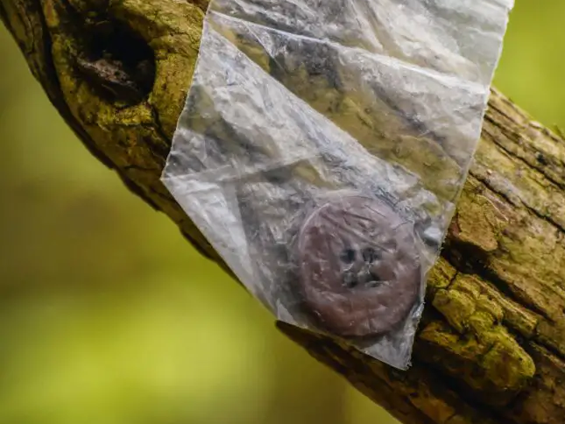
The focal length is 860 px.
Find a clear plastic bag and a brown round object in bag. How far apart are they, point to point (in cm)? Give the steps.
Clear plastic bag: at (340, 102), depth ≈ 15.6 cm
Brown round object in bag: at (358, 266), depth ≈ 14.6 cm
Gap across the image ≈ 2.9 cm
Depth gap = 15.6 - 14.6 = 1.0 cm
Straight-line distance = √(gap across the image² + depth gap²) = √(2.9² + 1.0²) = 3.1 cm
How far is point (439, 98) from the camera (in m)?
0.161
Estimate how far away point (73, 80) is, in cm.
15.4
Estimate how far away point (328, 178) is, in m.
0.152
